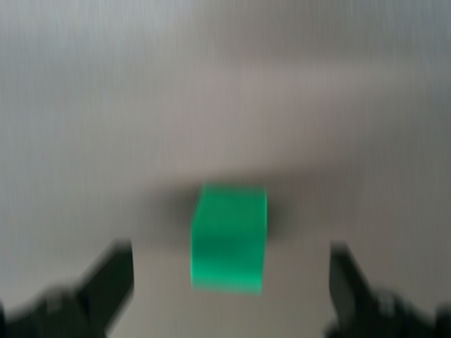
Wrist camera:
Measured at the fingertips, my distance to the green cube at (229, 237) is 2.8 cm.
